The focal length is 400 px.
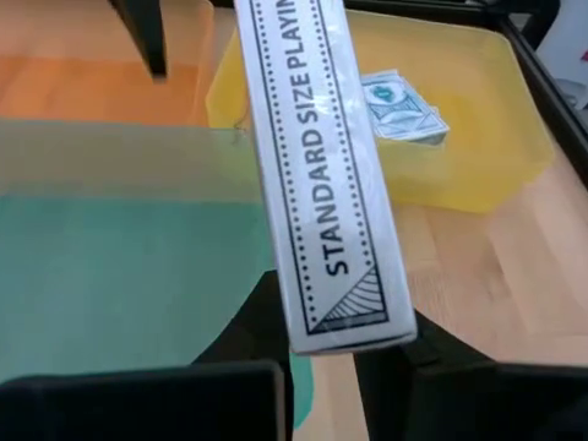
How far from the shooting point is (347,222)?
64 millimetres

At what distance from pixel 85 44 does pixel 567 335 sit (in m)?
0.502

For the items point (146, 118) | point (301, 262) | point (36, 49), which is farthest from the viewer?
point (36, 49)

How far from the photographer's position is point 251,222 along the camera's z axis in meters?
0.302

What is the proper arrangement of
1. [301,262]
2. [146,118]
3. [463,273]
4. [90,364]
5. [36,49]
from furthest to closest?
[36,49] → [146,118] → [463,273] → [90,364] → [301,262]

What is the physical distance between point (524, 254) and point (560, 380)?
1.039 feet

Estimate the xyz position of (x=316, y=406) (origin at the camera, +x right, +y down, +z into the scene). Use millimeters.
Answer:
(13, 107, 227)

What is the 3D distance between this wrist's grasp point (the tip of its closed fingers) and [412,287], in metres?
0.192

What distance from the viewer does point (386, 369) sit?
0.071m

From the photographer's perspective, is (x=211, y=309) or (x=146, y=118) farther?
(x=146, y=118)

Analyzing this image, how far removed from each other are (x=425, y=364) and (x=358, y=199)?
27 millimetres

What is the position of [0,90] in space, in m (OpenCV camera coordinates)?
(-0.277, -0.123, 0.365)

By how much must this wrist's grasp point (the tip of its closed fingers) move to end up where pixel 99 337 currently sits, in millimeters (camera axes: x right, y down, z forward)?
(-125, 52, 128)

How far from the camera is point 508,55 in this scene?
369 millimetres

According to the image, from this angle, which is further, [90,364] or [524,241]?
[524,241]

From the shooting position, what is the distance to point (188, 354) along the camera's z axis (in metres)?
0.237

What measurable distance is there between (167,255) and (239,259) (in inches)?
2.00

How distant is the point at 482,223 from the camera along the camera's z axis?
0.327 m

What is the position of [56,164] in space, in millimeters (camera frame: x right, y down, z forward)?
(-166, -39, 272)

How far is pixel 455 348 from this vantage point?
66 millimetres

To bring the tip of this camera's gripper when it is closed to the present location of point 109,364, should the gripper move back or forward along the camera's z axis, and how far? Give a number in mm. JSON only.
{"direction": "forward", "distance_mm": 119}

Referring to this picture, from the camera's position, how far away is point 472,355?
64 mm

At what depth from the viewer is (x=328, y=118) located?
6.8cm

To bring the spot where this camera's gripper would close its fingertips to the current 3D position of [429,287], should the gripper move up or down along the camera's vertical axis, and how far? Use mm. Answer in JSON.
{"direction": "down", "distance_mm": 28}

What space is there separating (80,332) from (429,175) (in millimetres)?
264

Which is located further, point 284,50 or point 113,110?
point 113,110

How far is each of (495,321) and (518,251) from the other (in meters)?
0.070
